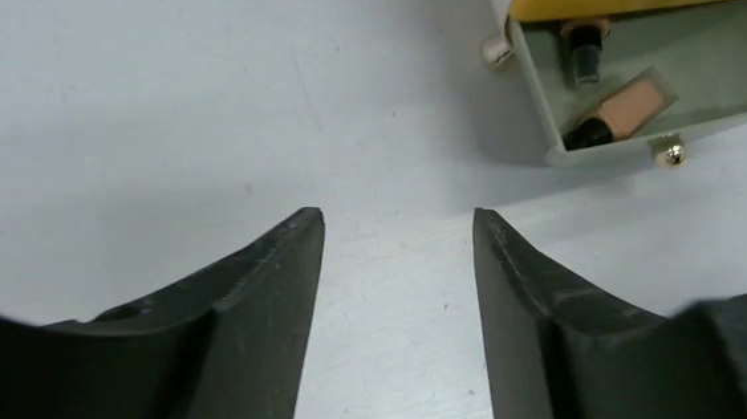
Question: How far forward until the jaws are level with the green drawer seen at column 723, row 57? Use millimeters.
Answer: 218 mm

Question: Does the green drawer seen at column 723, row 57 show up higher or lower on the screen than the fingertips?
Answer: Higher

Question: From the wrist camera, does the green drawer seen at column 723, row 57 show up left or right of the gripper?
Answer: Right

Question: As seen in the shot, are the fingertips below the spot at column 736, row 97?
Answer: Yes

